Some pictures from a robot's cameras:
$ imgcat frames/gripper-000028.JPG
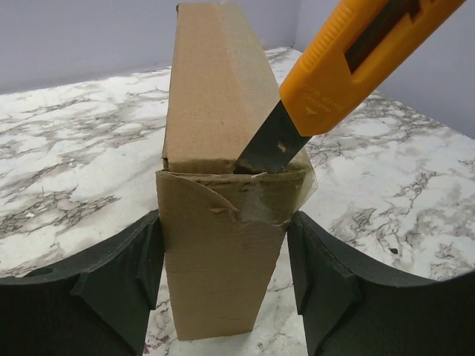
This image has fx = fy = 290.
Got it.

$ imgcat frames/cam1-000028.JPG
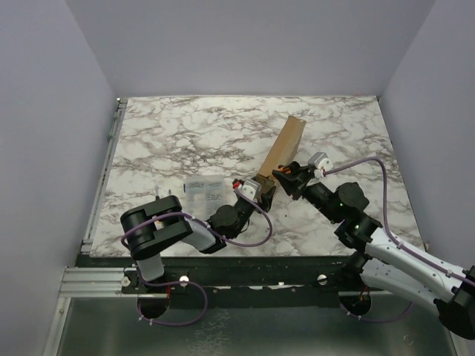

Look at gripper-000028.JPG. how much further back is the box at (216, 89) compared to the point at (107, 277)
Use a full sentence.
Along the viewing axis, the box at (216, 89) lies beyond the point at (107, 277) by 7.9 cm.
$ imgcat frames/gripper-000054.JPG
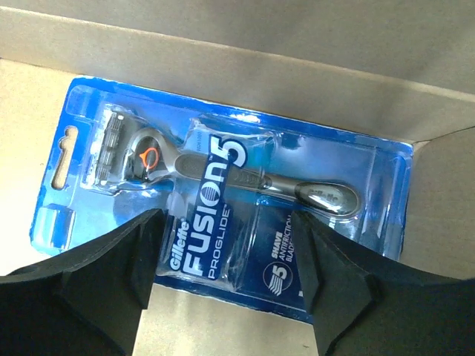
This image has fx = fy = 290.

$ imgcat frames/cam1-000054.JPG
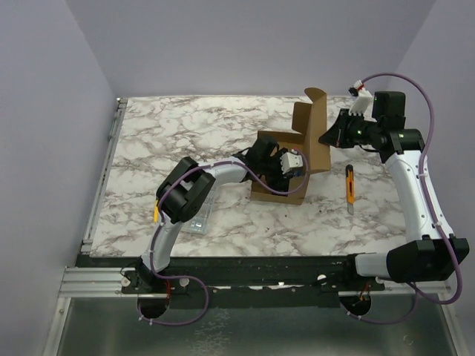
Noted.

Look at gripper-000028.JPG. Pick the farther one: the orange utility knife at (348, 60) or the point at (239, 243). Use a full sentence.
Between the point at (239, 243) and the orange utility knife at (348, 60), the one that lies farther from the camera is the point at (239, 243).
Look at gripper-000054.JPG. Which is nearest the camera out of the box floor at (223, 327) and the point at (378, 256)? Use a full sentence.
From the camera's viewpoint, the closer of the box floor at (223, 327) and the point at (378, 256) is the point at (378, 256).
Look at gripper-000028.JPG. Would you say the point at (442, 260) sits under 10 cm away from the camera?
No.
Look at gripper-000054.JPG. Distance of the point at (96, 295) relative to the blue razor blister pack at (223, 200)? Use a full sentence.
The distance of the blue razor blister pack at (223, 200) from the point at (96, 295) is about 8.1 cm.
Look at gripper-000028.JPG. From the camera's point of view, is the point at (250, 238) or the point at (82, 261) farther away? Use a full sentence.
Of the point at (82, 261) and the point at (250, 238), the one with the larger depth is the point at (250, 238).
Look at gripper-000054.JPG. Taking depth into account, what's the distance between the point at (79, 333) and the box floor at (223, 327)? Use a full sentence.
As the crow flies, the point at (79, 333) to the box floor at (223, 327) is 10.3 cm.
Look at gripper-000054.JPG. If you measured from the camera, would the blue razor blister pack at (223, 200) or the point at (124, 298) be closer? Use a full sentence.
From the camera's viewpoint, the closer of the blue razor blister pack at (223, 200) and the point at (124, 298) is the point at (124, 298).
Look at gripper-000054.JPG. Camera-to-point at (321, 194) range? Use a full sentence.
From where the picture was taken, the point at (321, 194) is about 15.6 cm away.
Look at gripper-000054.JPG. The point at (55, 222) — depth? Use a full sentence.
The point at (55, 222) sits 17.8 cm from the camera.
